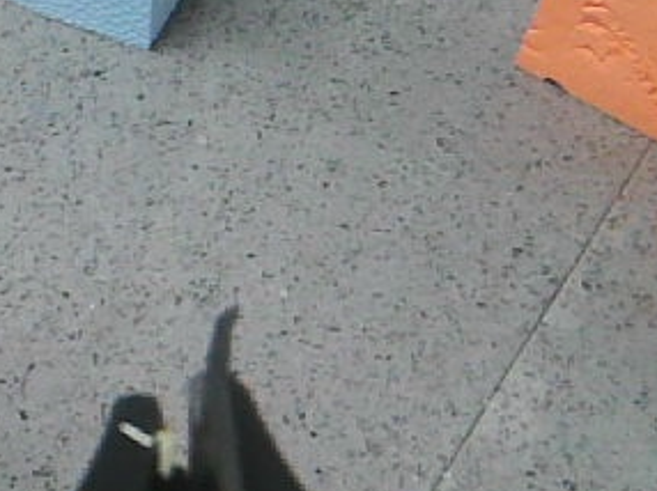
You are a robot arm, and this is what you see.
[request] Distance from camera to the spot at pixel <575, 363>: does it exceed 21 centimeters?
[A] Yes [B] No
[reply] A
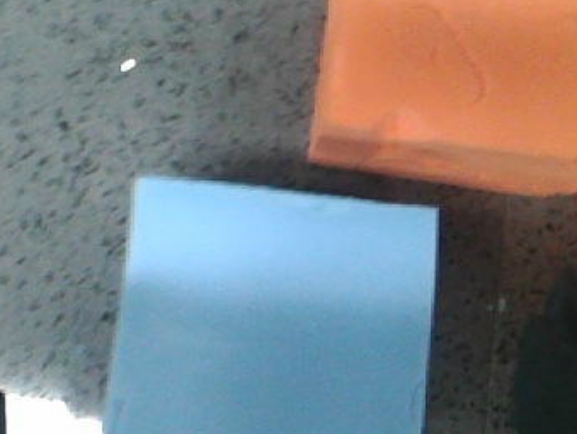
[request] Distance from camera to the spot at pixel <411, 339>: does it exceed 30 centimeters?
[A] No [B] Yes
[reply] A
